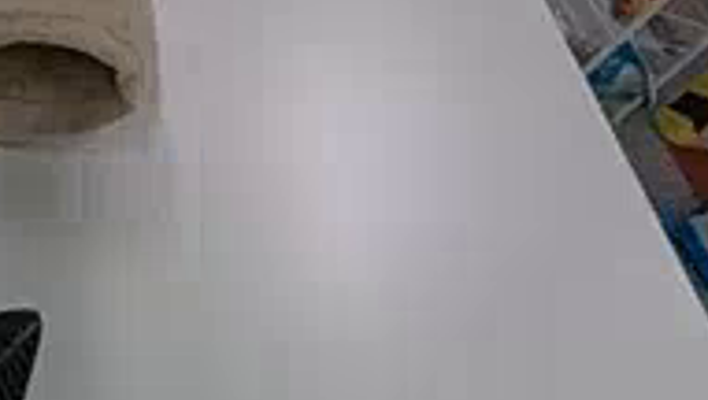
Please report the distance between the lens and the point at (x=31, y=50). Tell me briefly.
About 31.8 cm from the camera.
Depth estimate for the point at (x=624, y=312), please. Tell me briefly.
Close to 45.9 cm.
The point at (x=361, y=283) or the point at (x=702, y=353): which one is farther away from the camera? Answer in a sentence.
That would be the point at (x=702, y=353).
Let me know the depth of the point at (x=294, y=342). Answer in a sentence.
The point at (x=294, y=342) sits about 33.5 cm away.
